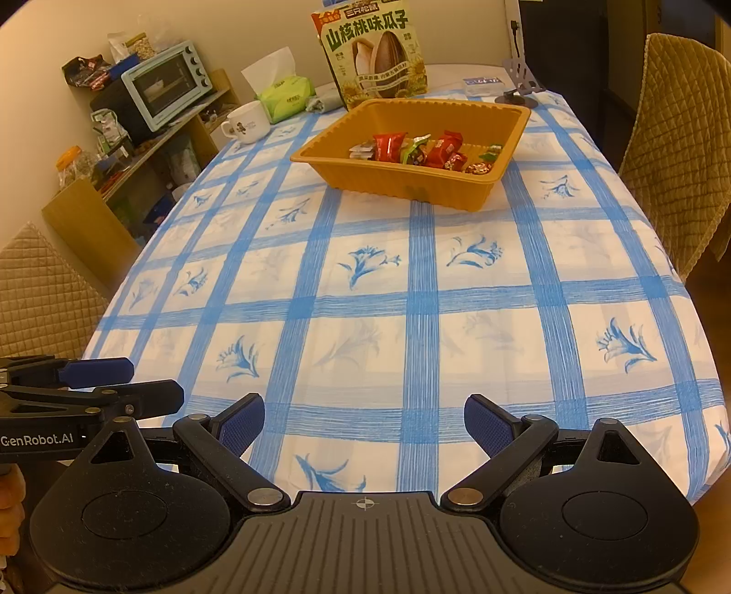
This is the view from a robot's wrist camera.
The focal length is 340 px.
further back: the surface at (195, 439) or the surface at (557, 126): surface at (557, 126)
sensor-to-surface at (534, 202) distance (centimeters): 34
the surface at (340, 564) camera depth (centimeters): 4
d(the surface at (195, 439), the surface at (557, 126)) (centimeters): 62
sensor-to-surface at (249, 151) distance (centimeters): 65
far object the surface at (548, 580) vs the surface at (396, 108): surface at (396, 108)
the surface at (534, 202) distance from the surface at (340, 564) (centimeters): 40
